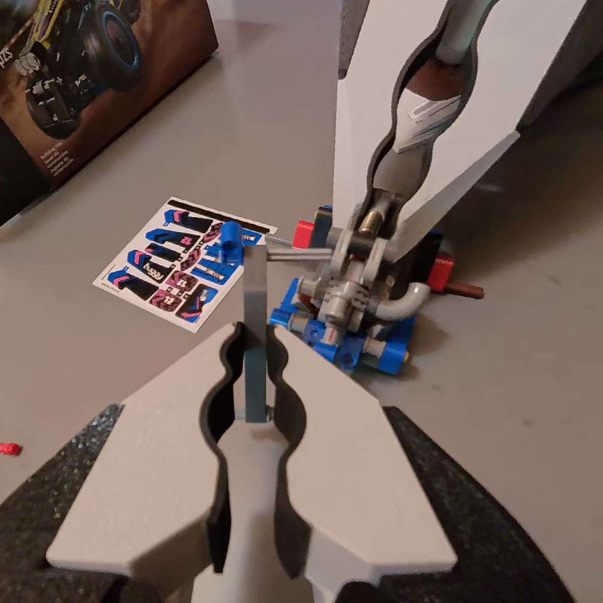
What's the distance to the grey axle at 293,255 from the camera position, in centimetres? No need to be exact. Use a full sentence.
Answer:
The z-distance from the camera to the grey axle at 293,255 is 15 cm.
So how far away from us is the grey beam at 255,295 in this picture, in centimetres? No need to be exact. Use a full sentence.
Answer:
The estimated depth of the grey beam at 255,295 from the camera is 14 cm.
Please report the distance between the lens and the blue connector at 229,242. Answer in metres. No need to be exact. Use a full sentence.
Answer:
The z-distance from the camera to the blue connector at 229,242 is 0.14 m.
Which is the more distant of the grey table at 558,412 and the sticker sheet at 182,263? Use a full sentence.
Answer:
Comparing how far the grey table at 558,412 and the sticker sheet at 182,263 are from the camera, the farther is the sticker sheet.
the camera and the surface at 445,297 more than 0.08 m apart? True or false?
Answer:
True
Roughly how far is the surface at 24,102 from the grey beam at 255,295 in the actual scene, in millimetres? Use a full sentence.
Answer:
As the crow flies, the surface at 24,102 to the grey beam at 255,295 is 249 mm.
